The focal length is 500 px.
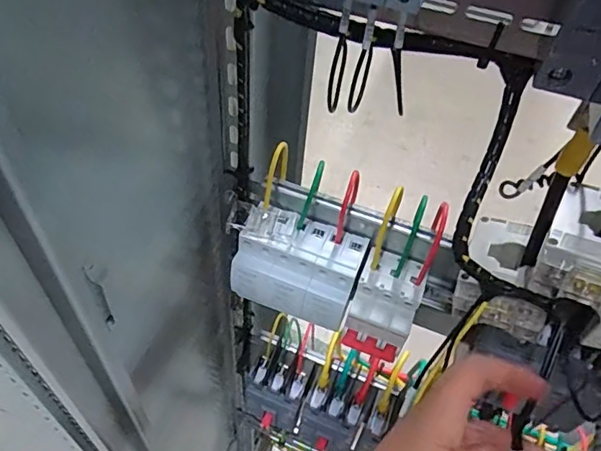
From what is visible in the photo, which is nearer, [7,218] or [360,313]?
[7,218]

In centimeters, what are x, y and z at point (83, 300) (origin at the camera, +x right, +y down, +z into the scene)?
(-14.5, 5.0, 33.1)

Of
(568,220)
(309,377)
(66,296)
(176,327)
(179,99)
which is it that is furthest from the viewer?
(309,377)

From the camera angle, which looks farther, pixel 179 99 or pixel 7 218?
pixel 179 99

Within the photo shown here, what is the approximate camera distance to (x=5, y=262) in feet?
0.81

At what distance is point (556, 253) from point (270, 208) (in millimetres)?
237

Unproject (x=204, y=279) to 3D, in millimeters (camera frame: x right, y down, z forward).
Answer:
(-110, 61, 573)

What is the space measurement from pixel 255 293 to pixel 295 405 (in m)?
0.27

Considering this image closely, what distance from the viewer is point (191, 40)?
15.66 inches

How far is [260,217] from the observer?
0.45 meters

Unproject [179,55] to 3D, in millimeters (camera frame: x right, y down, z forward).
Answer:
(-96, -134, 395)

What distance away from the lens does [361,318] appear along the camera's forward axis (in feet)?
1.42

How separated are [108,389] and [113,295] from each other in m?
0.08

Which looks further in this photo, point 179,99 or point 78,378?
point 179,99

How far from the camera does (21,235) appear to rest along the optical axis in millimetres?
246

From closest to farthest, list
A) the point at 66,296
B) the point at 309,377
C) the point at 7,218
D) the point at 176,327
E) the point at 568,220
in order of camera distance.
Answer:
1. the point at 7,218
2. the point at 66,296
3. the point at 568,220
4. the point at 176,327
5. the point at 309,377

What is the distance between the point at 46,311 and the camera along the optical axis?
0.29 meters

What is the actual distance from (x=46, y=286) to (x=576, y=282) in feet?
1.06

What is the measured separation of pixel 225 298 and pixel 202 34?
1.227 ft

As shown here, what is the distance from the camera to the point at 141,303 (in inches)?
17.21

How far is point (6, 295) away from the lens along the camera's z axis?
0.26m

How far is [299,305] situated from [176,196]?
0.15 metres

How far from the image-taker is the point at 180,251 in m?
0.49
